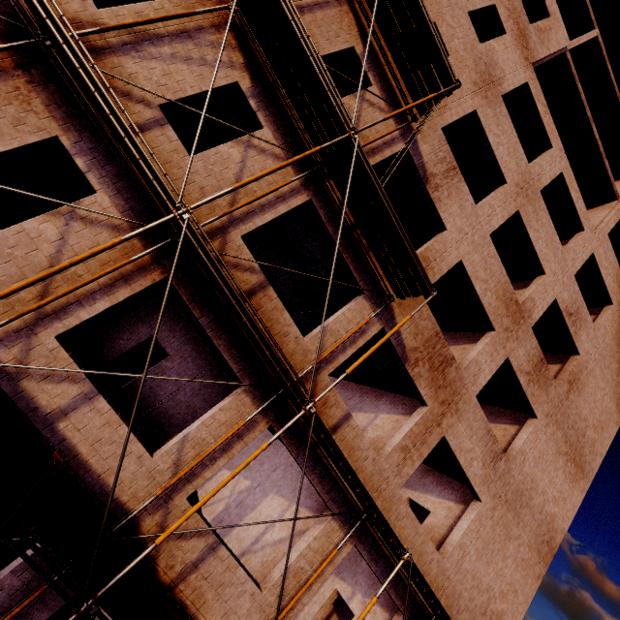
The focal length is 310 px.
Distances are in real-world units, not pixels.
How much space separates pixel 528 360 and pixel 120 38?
15.1 meters

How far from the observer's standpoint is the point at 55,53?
18.4ft

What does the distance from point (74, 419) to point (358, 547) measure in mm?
7304

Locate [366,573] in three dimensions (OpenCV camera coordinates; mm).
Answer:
(1918, 8902, 10492)

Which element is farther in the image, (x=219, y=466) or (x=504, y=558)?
(x=504, y=558)

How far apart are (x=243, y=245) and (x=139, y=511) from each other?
5.64 metres

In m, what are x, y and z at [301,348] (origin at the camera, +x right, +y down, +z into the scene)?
(-0.20, 0.94, 7.62)

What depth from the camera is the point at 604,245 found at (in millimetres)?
14797

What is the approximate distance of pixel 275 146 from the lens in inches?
301

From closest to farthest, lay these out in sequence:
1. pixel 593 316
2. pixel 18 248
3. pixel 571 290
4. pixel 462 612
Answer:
pixel 18 248 → pixel 462 612 → pixel 571 290 → pixel 593 316

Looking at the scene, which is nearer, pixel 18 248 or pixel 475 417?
pixel 18 248

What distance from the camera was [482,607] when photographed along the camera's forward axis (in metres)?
9.80

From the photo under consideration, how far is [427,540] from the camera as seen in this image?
8992 mm

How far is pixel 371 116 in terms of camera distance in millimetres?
9023

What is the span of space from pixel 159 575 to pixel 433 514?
29.9 ft

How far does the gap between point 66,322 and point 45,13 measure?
4.86 m

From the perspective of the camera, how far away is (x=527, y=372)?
11.5 metres

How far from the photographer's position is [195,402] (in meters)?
13.9

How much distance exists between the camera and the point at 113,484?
14.1ft

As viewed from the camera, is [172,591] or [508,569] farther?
[508,569]

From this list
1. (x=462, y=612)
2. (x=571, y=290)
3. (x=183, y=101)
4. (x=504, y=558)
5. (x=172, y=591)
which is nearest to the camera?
(x=172, y=591)

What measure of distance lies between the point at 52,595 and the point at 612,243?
25766mm

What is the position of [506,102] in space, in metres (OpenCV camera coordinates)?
(8.88, -9.41, 14.03)
